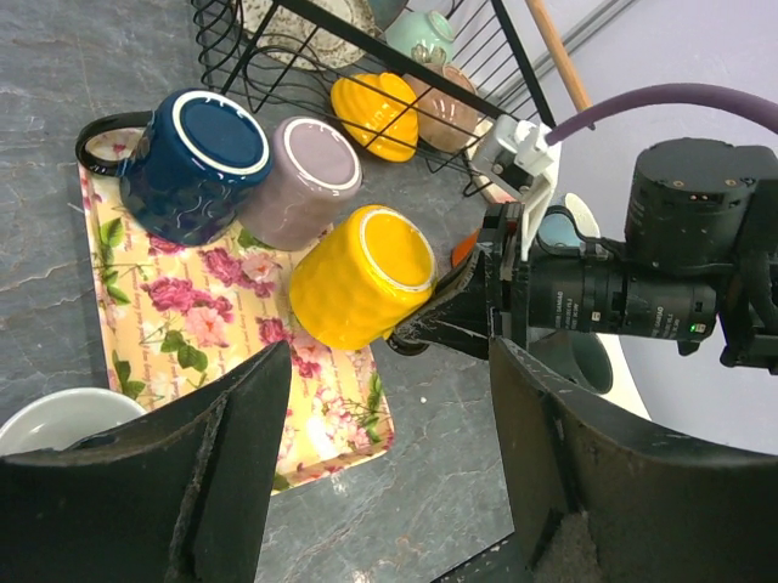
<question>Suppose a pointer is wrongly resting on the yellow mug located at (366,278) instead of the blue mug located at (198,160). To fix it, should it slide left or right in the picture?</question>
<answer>left</answer>
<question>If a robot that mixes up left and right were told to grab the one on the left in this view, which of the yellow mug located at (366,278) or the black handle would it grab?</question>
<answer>the yellow mug</answer>
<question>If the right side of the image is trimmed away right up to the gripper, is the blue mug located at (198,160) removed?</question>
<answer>no</answer>
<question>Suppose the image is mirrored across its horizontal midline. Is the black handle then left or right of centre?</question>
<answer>left</answer>
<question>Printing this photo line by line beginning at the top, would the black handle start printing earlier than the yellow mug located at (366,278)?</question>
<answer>yes</answer>
